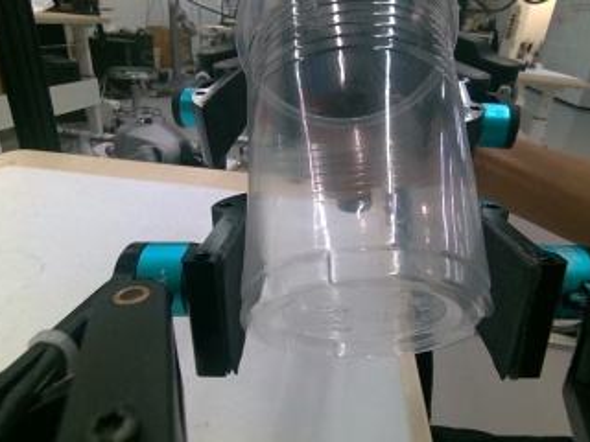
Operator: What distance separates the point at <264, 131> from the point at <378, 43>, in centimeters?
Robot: roughly 3.2 cm
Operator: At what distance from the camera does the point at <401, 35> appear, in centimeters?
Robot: It's roughly 8.7 cm from the lens.
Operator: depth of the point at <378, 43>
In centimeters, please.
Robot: It's 8.6 cm away.
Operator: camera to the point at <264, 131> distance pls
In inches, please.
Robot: Around 3.6 in.
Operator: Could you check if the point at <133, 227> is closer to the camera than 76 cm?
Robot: yes
